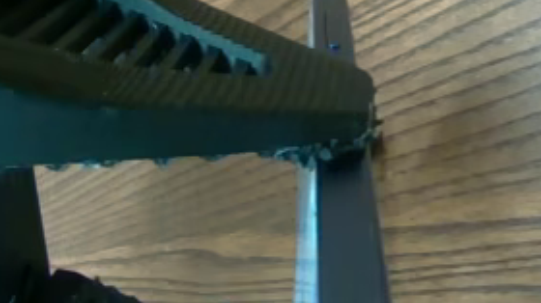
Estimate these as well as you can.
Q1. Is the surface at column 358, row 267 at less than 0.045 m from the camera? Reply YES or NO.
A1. NO.

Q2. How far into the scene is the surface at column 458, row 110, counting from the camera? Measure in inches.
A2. Close to 8.9 in.

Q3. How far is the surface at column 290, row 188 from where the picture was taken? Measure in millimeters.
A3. It's 276 mm away.

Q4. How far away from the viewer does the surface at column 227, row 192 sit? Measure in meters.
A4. Roughly 0.304 m.

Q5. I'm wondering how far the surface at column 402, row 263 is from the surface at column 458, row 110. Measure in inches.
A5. ~2.4 in

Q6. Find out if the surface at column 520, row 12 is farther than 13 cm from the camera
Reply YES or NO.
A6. YES.

